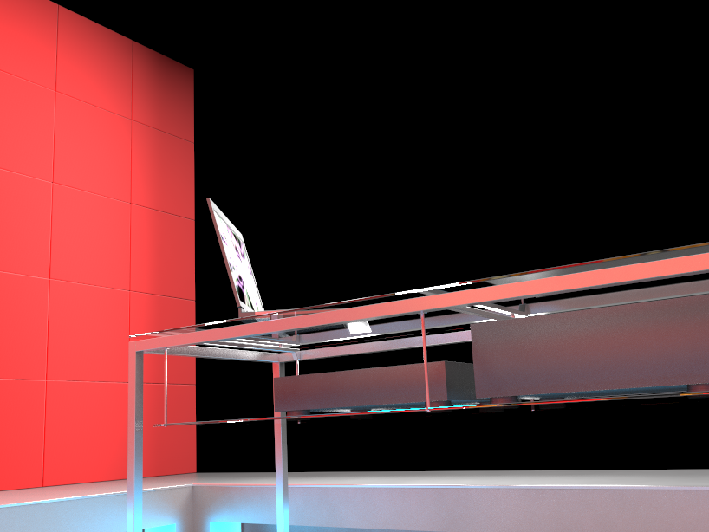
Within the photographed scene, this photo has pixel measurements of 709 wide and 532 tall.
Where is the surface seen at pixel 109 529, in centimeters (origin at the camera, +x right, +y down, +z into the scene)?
(-93, 101, 290)

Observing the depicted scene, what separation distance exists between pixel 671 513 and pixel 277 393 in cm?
126

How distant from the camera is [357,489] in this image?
2.81 m

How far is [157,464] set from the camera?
414 centimetres

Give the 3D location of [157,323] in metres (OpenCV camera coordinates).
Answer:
(-1.11, 0.33, 4.30)

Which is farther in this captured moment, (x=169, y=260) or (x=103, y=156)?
(x=169, y=260)

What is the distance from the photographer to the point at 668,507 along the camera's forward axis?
2225mm

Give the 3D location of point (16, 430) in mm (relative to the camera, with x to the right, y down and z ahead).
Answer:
(-1561, 757, 3493)

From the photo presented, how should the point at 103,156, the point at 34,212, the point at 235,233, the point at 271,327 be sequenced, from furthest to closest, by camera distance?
the point at 103,156 > the point at 34,212 > the point at 235,233 > the point at 271,327

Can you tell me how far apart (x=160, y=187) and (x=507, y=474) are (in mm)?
2589

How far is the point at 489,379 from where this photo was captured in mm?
1443

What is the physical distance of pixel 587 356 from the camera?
1.35m

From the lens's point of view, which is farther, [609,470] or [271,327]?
[609,470]

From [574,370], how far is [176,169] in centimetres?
366

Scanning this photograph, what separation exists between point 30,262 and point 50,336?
372 millimetres

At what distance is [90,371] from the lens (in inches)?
153

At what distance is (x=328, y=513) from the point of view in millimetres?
2870

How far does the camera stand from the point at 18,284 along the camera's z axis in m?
3.62

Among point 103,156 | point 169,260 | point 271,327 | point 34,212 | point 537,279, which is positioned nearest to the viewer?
point 537,279

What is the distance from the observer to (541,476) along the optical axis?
2911 mm

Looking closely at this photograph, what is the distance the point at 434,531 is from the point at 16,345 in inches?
83.0

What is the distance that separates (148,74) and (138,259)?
1.15 meters

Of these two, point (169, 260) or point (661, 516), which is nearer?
point (661, 516)
